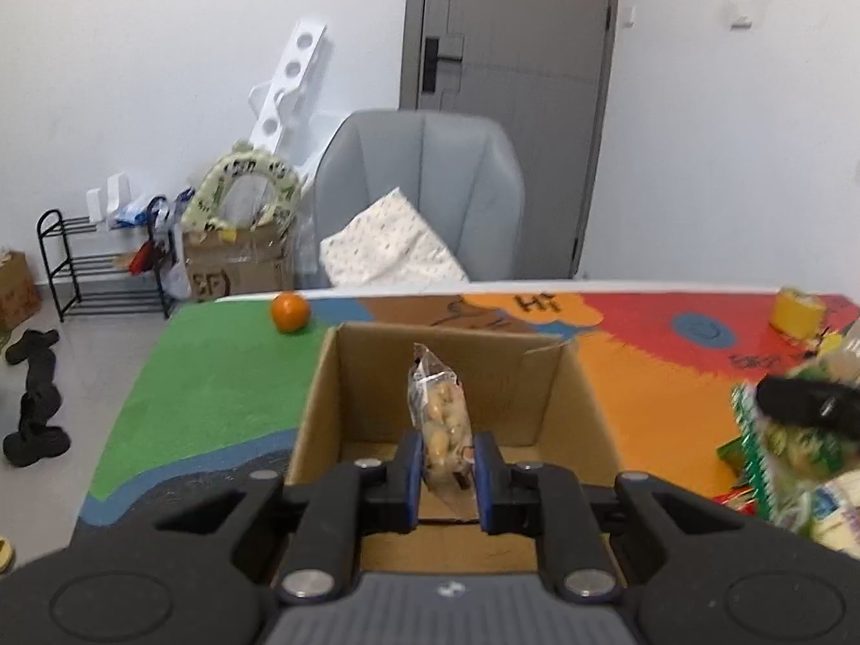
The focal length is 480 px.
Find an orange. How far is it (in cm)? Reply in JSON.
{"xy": [291, 312], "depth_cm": 47.3}
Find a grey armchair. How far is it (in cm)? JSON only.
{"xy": [456, 166], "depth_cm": 106.9}
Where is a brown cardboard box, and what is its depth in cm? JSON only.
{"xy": [255, 263], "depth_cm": 166.1}
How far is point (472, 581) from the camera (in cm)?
6.0
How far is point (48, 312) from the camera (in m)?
1.770
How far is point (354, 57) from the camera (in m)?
1.632
